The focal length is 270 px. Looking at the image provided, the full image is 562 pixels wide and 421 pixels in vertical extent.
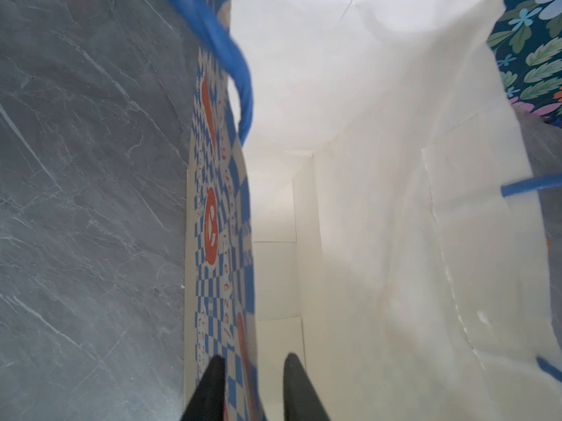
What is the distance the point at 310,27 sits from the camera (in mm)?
159

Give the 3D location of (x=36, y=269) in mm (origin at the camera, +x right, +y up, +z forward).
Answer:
(-264, -60, 263)

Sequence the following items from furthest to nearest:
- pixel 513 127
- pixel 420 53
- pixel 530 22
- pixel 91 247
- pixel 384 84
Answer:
pixel 530 22 → pixel 91 247 → pixel 384 84 → pixel 420 53 → pixel 513 127

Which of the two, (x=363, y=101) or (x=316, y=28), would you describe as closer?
(x=316, y=28)

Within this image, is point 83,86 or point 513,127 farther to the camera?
point 83,86

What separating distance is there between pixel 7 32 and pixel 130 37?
0.470 feet

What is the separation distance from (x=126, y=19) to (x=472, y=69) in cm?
43.2

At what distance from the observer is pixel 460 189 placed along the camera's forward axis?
0.548 ft

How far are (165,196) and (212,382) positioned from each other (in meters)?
0.293

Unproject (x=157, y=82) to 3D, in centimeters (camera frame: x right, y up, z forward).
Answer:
(-17.4, 16.8, 36.4)

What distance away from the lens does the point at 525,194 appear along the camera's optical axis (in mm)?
141

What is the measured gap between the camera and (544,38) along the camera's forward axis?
0.525 m

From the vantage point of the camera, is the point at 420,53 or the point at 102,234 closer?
the point at 420,53

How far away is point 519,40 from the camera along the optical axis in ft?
1.725

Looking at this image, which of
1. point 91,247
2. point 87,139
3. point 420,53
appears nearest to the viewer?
point 420,53

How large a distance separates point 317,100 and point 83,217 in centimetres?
28.3

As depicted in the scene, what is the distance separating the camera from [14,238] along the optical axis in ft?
0.863

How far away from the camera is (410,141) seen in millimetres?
197

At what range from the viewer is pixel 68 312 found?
265 millimetres

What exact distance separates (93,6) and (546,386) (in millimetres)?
564

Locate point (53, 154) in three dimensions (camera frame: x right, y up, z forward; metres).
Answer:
(-0.272, 0.063, 0.296)

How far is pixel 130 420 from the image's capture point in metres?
0.262

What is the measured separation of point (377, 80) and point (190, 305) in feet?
0.918
